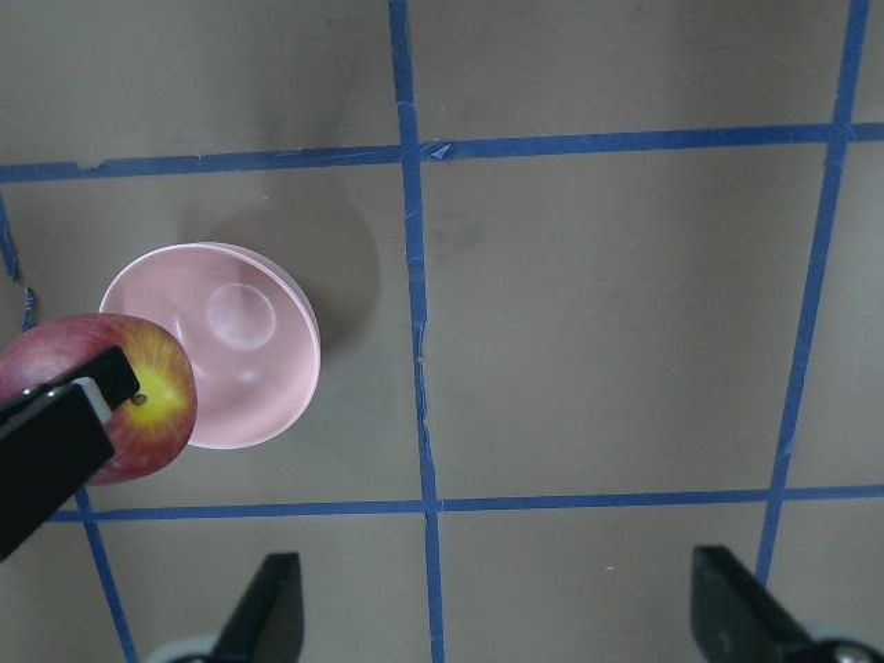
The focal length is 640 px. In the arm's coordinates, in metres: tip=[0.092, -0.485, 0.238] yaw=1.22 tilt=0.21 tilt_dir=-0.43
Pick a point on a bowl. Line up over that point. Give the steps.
Bowl: pixel (241, 316)
Where the gripper would land: (472, 306)
Gap right in the picture ≈ -0.143 m
Gap up in the picture ≈ -0.003 m
Picture right, in the arm's axes = (cos(yaw), sin(yaw)) = (cos(1.22), sin(1.22)) = (0.344, 0.939)
Picture up, in the arm's axes = (-sin(yaw), cos(yaw)) = (-0.939, 0.344)
Move = gap right × picture right + gap up × picture up = -0.143 × (0.344, 0.939) + (-0.003) × (-0.939, 0.344) = (-0.046, -0.135) m
Target = tip + move = (0.092, -0.485) + (-0.046, -0.135) = (0.046, -0.620) m
Length of the move = √((-0.046)² + (-0.135)²) = 0.143 m
Lined up to begin with (within 0.02 m)? 0.143 ≥ 0.02, so no
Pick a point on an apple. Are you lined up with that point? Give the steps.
Apple: pixel (148, 428)
Where the gripper would land: (472, 306)
Gap right in the picture ≈ -0.141 m
Gap up in the picture ≈ -0.014 m
Picture right, in the arm's axes = (cos(yaw), sin(yaw)) = (cos(1.22), sin(1.22)) = (0.344, 0.939)
Picture up, in the arm's axes = (-sin(yaw), cos(yaw)) = (-0.939, 0.344)
Move = gap right × picture right + gap up × picture up = -0.141 × (0.344, 0.939) + (-0.014) × (-0.939, 0.344) = (-0.035, -0.137) m
Target = tip + move = (0.092, -0.485) + (-0.035, -0.137) = (0.057, -0.622) m
Length of the move = √((-0.035)² + (-0.137)²) = 0.141 m
Lined up (within 0.02 m)? 0.141 ≥ 0.02, so no
